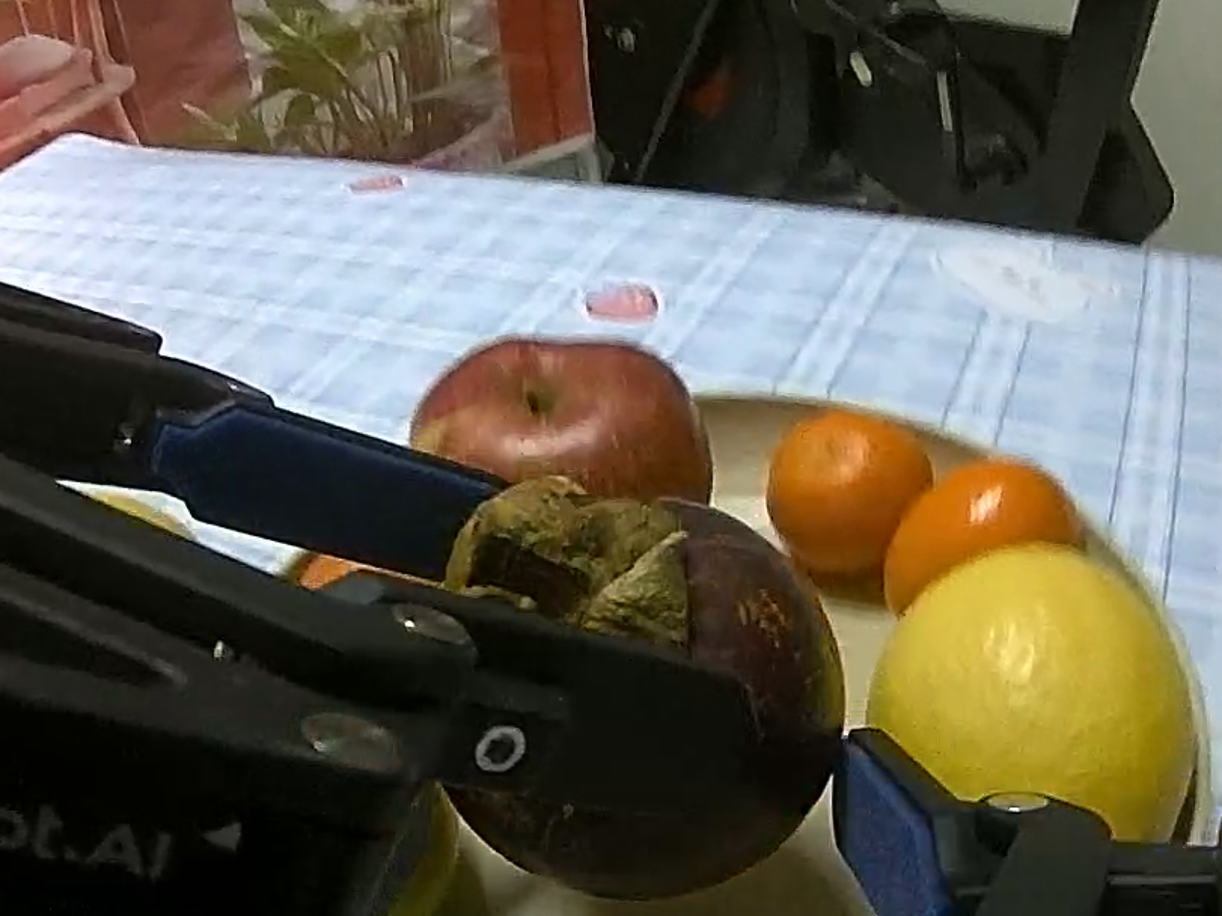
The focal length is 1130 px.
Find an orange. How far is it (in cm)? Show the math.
Position in the image: (990, 503)
Opposite edges: (885, 558), (1062, 488)
Size in the image = sqrt((1062 - 885)^2 + (558 - 488)^2) = 190 px
True size: about 3.7 cm
Depth = focal length * true size / size in the image = 1130 * 3.7 / 190 = 22.0 cm
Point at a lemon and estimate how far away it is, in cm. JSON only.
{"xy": [1031, 674], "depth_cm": 15.4}
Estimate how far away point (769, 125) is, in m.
1.163
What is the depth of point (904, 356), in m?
0.325
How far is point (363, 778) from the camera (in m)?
0.071
